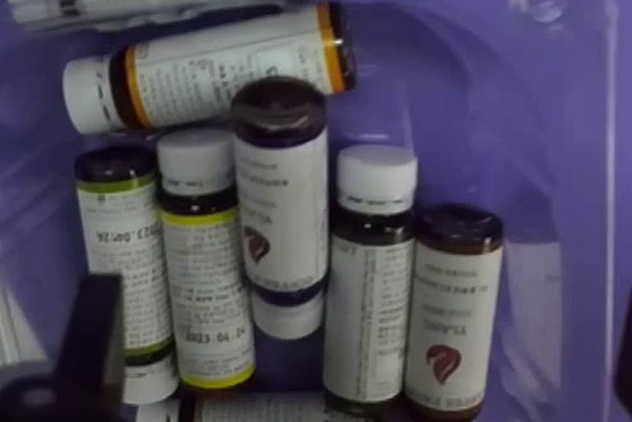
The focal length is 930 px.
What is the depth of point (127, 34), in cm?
26.0
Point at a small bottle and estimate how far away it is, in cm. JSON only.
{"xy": [117, 166], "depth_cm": 26.5}
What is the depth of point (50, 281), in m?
0.30
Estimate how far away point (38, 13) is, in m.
0.25
